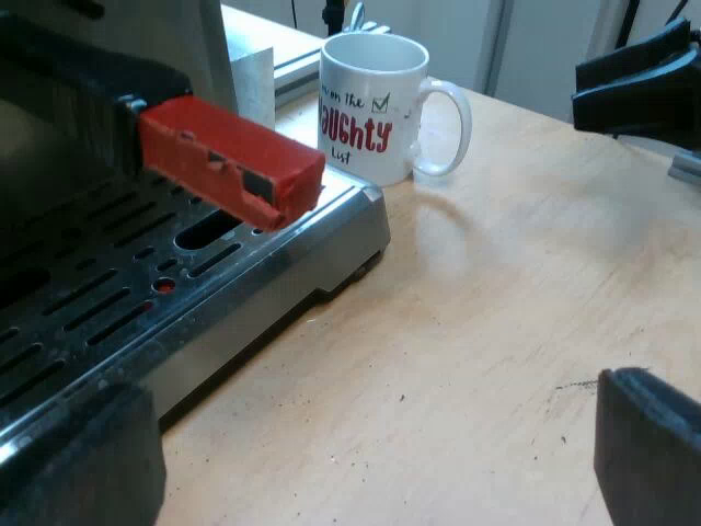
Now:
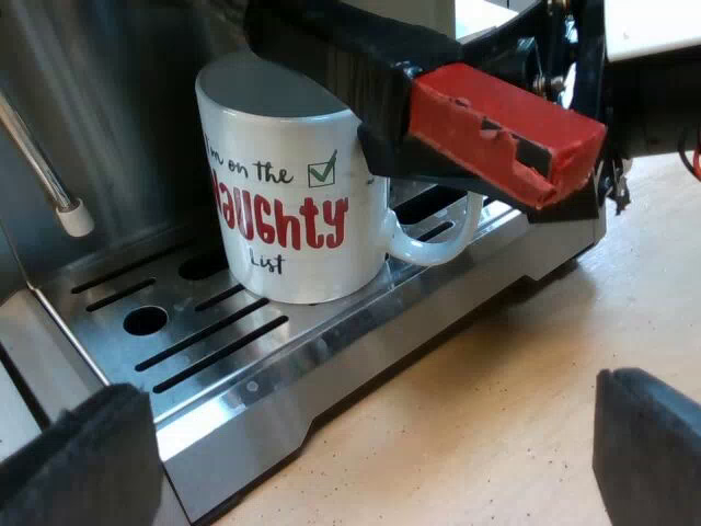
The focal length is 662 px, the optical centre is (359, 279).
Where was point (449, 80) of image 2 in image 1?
[176, 113]
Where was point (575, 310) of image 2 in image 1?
[369, 315]
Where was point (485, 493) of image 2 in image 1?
[293, 507]
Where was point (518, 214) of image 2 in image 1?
[303, 230]
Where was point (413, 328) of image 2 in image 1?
[208, 354]
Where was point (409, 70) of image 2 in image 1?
[132, 105]
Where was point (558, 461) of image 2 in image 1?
[360, 462]
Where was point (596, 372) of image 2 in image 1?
[389, 371]
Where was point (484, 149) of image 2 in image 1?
[215, 180]
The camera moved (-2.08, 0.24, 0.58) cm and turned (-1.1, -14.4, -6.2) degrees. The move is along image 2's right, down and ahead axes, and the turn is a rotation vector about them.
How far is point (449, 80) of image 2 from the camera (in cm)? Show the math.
Match in image 1: (176, 113)
Lens distortion: small
Corrected for the turn = (176, 113) rotated by (1.1, 14.4, 6.2) degrees = (365, 96)
Disparity in x = 365 - 449 = -84 px
Pixels from centre = 365 - 359 = 6 px
Depth = (focal length × move right - pixels from centre × move ahead) / disparity = (662 × (-2.08) - 6 × 0.58) / (-84) = (-1376.96 - 3.48) / (-84) = -1380.44 / (-84) = 16.4 cm
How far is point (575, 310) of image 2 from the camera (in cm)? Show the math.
Match in image 1: (369, 315)
Lens distortion: small
Corrected for the turn = (369, 315) rotated by (1.1, 14.4, 6.2) degrees = (536, 313)
Disparity in x = 536 - 575 = -39 px
Pixels from centre = 536 - 359 = 177 px
Depth = (focal length × move right - pixels from centre × move ahead) / disparity = (662 × (-2.08) - 177 × 0.58) / (-39) = (-1376.96 - 102.66) / (-39) = -1479.62 / (-39) = 37.9 cm
